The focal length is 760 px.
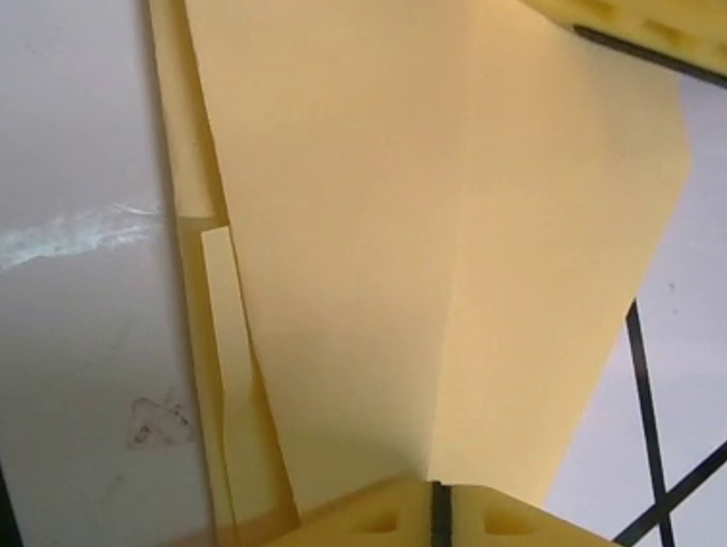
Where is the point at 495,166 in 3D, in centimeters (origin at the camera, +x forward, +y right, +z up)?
(10.8, 1.9, 1.5)

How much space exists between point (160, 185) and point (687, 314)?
105 mm

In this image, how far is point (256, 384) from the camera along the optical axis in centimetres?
8.6

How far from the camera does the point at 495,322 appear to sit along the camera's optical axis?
0.356 feet

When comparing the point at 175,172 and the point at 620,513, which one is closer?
the point at 175,172

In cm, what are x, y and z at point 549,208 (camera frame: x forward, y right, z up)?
(11.5, 2.9, 1.0)

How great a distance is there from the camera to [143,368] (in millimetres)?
78

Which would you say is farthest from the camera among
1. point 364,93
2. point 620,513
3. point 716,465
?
point 716,465

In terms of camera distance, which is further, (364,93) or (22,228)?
(364,93)

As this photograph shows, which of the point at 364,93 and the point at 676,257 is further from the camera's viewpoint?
the point at 676,257

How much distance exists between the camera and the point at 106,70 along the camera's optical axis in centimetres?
7.6

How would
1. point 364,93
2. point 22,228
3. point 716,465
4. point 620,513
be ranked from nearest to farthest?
point 22,228 < point 364,93 < point 620,513 < point 716,465

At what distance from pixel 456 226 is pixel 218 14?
42 mm

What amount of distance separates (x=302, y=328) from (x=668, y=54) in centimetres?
7.1

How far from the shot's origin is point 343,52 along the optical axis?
0.092m

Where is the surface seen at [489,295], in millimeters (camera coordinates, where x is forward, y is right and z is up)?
(107, 18, -3)

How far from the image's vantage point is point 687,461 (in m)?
0.141

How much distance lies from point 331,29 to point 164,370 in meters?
0.044

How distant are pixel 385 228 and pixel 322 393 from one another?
0.072ft

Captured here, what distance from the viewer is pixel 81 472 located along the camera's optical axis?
75 millimetres

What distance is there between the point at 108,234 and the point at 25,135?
0.45 inches

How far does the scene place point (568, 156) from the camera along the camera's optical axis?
0.388 ft

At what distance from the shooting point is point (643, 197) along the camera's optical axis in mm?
132
